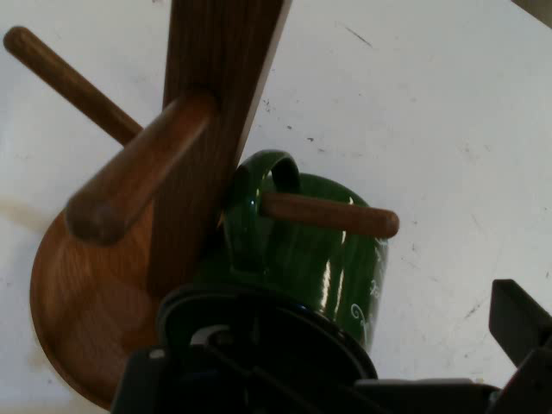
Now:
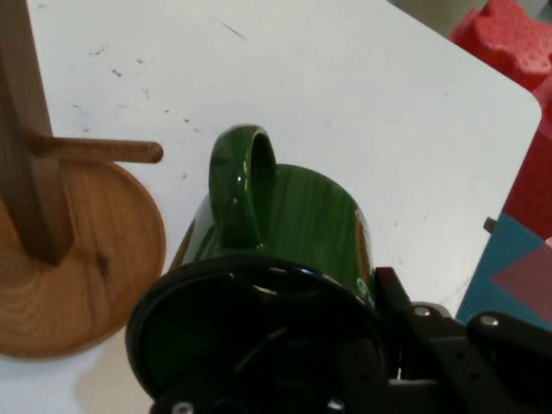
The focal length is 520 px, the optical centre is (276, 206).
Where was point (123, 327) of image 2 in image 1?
hidden
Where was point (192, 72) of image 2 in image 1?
[316, 83]
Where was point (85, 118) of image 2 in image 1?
hidden
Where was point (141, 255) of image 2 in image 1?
hidden
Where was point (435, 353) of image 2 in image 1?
on the gripper
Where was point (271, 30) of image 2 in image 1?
[400, 38]
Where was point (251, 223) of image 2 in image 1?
moved
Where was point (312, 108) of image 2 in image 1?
[448, 131]
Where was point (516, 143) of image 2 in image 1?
out of view
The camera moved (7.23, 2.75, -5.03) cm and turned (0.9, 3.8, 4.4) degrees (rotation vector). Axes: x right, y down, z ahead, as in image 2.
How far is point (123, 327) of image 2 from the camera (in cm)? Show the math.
Same point in image 1: hidden, so can't triangulate
Depth by eye ≈ 34.7 cm
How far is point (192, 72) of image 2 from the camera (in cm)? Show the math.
Same point in image 1: (316, 83)
Lens distortion: small
Without the rotation = (316, 83) rotated by (-0.9, -3.8, -4.4) degrees = (272, 90)
Shift in x = 272 - 192 = 80 px
Pixels from centre = 272 - 276 = -4 px
Depth = (focal length * move right - pixels from centre * move ahead) / shift = (520 * 7.23 - (-4) * (-5.03)) / 80 = (3759.6 - 20.12) / 80 = 3739.48 / 80 = 46.7 cm
